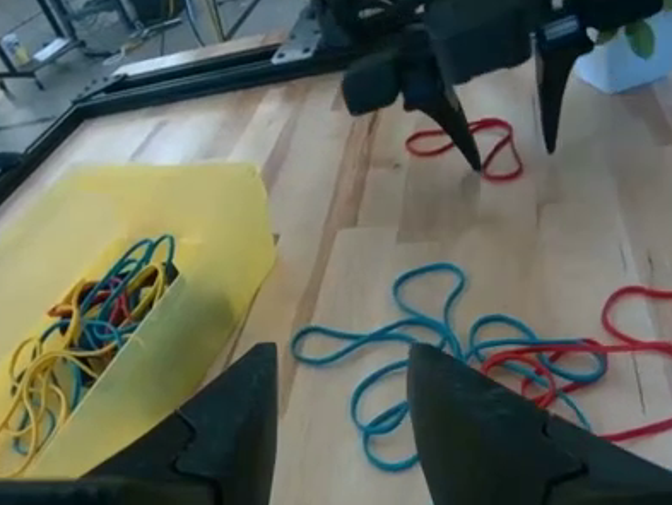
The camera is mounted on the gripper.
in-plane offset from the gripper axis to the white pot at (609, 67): 21.7 centimeters to the right, 5.8 centimeters up
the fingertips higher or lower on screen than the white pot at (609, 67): lower
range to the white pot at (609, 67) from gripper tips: 39.7 centimeters
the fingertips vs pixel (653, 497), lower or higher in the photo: higher
